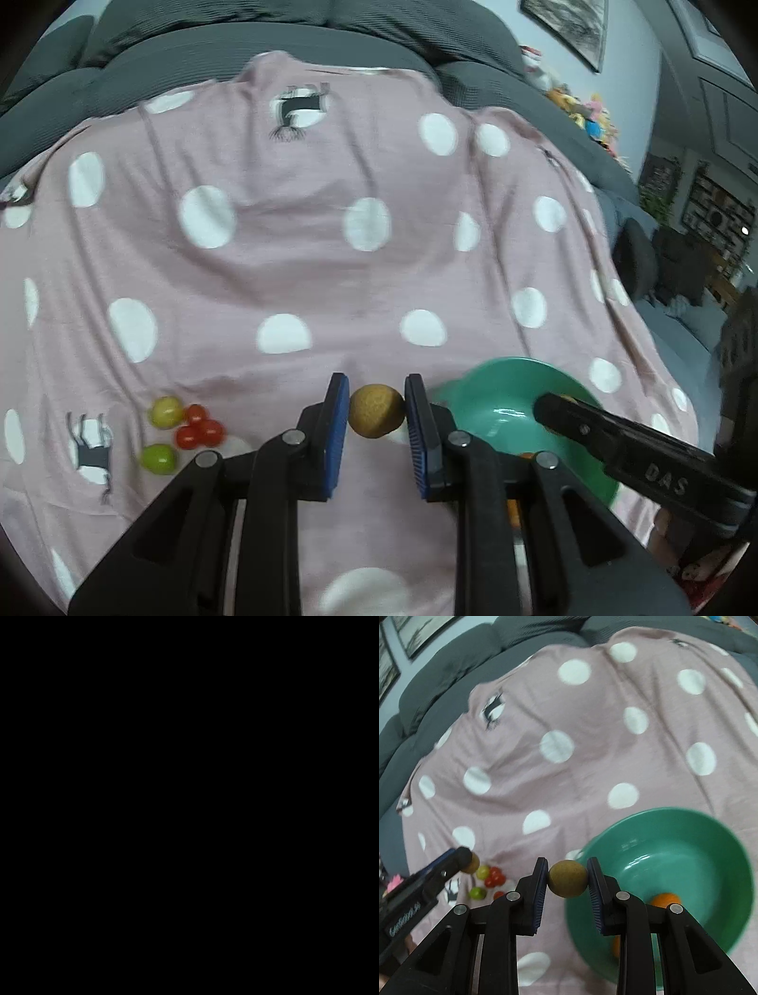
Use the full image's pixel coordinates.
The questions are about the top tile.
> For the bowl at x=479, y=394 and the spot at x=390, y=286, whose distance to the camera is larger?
The spot at x=390, y=286
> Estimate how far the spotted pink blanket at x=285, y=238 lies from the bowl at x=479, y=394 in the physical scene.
11.1 in
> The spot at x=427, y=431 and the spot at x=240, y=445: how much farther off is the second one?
6.4 in
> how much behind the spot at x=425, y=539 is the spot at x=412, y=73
6.4 in
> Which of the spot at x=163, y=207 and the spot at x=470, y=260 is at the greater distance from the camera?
The spot at x=470, y=260
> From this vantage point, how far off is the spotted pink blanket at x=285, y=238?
12.6 in
